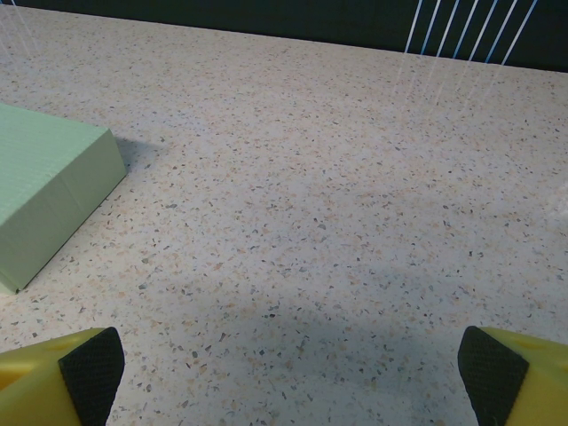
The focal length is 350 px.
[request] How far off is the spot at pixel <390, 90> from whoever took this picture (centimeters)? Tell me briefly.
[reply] Maybe 34.2 cm.
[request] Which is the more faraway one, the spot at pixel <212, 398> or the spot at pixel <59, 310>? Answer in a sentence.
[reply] The farther one is the spot at pixel <59, 310>.
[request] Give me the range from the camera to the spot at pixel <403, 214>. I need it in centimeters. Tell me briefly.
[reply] 23.7 cm.
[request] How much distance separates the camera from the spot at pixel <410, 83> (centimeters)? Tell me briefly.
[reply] Depth: 35.2 cm.
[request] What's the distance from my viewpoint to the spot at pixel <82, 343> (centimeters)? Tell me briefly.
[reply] Roughly 7.9 cm.
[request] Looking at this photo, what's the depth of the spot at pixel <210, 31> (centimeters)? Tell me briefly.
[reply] Maybe 41.7 cm.
